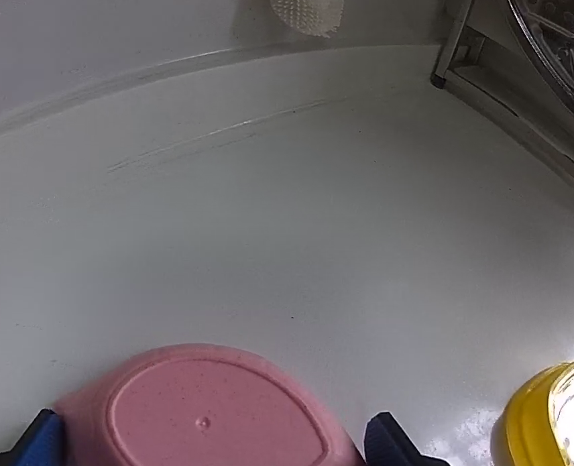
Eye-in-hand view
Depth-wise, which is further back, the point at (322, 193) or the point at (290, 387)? the point at (322, 193)
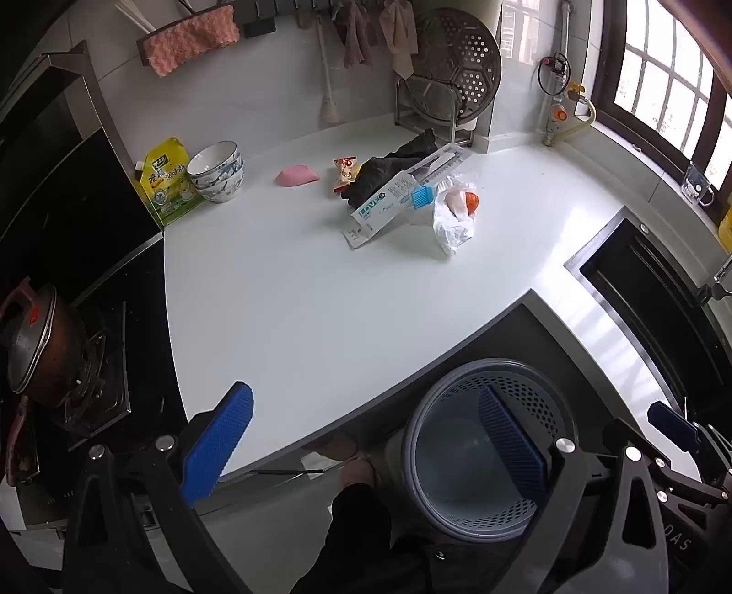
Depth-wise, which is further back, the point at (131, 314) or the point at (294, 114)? the point at (294, 114)
